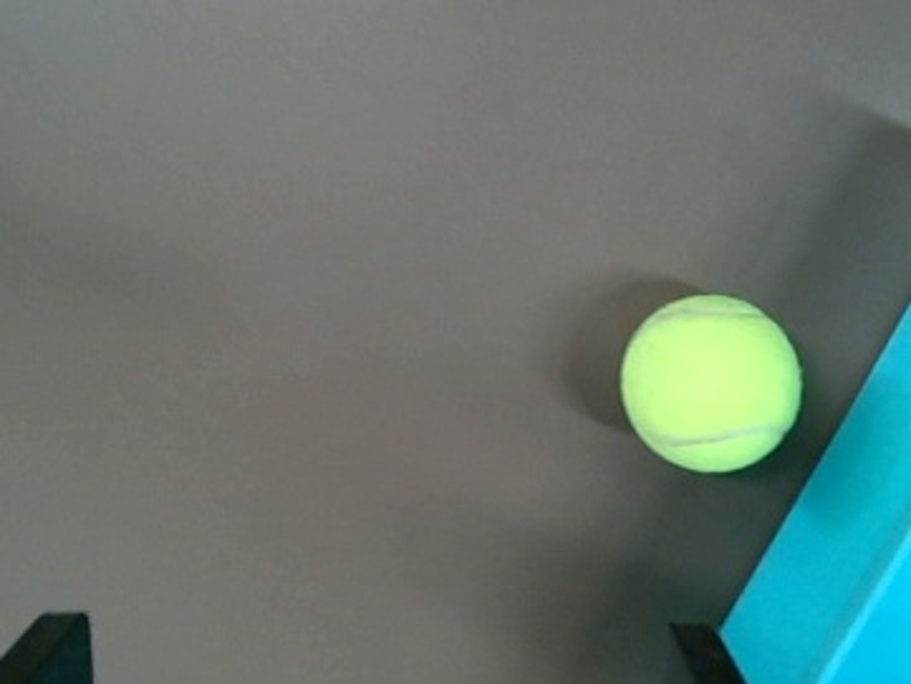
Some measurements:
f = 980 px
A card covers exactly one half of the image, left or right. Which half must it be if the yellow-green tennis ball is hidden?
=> Right.
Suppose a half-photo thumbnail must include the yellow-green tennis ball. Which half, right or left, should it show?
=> Right.
